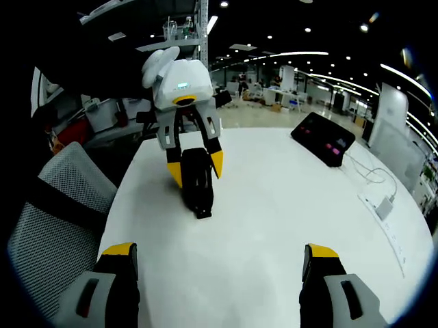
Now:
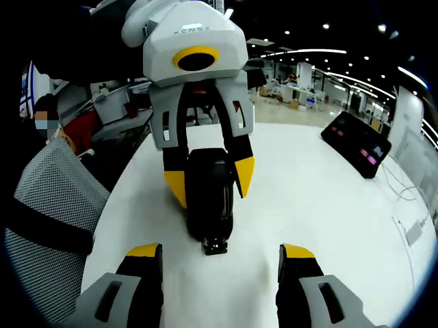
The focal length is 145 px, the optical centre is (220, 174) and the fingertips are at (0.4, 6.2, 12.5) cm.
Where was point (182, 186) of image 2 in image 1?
[179, 171]
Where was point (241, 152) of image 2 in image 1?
[214, 148]
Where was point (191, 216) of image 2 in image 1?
[186, 190]
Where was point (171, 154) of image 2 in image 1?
[171, 152]
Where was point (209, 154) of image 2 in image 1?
[195, 151]
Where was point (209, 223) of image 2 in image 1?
[197, 194]
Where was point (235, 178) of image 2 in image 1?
[212, 164]
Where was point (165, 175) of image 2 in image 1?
[167, 165]
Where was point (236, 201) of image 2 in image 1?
[214, 181]
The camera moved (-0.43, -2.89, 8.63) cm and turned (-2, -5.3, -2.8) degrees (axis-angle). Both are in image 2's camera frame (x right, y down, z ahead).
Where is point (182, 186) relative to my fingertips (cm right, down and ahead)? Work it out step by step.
Match in image 1: (179, 171)
Lens distortion: small
Without the rotation = (179, 171) rotated by (2, 5.3, 2.8) degrees = (193, 164)
Shift in y = 164 − 186 = -22 px
Pixels from centre = 164 − 174 = -10 px
Depth = (focal length × move down − pixels from centre × move ahead) / shift = (145 × (-2.89) − (-10) × 8.63) / (-22) = (-419.05 − (-86.3)) / (-22) = -332.75 / (-22) = 15.1 cm
Right of the camera = (x − centre x) × depth / focal length = (182 − 220) × 15.1 / 145 = -4.0 cm
Down from the camera = (y − centre y) × depth / focal length = (186 − 174) × 15.1 / 145 = 1.2 cm
From the fingertips = (right, down, depth) − fingertips = (-4.0, 1.2, 15.1) − (0.4, 6.2, 12.5) = (-4.4, -5.0, 2.6) cm
Would the fingertips close on that exact spot? no
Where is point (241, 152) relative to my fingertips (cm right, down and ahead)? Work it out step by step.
Match in image 1: (214, 148)
Lens distortion: too large to triangulate
Depth ≈ 14.1 cm
Right of the camera = (x − centre x) × depth / focal length = (241 − 220) × 14.1 / 145 = 2.0 cm
Down from the camera = (y − centre y) × depth / focal length = (152 − 174) × 14.1 / 145 = -2.1 cm
From the fingertips = (right, down, depth) − fingertips = (2.0, -2.1, 14.1) − (0.4, 6.2, 12.5) = (1.6, -8.3, 1.6) cm
Would the fingertips close on that exact spot? no
